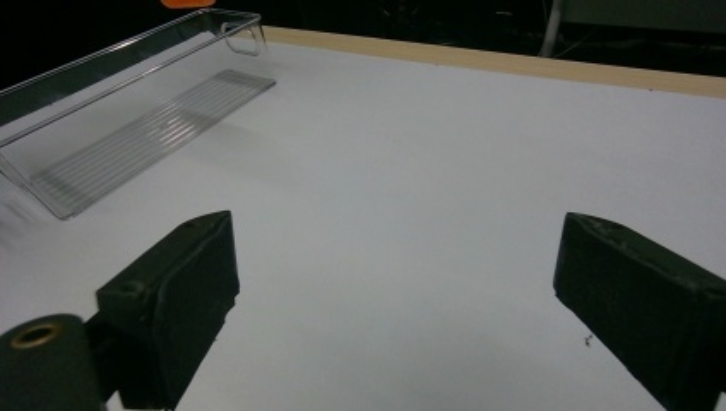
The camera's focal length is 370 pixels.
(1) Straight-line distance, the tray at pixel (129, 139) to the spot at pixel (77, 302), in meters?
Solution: That's roughly 0.194 meters.
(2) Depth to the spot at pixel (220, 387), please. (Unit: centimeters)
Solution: I'd say 18.5 centimeters.
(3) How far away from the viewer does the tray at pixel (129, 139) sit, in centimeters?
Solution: Its depth is about 37.0 centimeters.
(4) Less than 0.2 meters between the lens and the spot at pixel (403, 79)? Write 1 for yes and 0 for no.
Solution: 0
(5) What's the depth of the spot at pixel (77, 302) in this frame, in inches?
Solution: The spot at pixel (77, 302) sits about 9.2 inches away.
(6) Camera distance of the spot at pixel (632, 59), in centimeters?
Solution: About 160.3 centimeters from the camera.
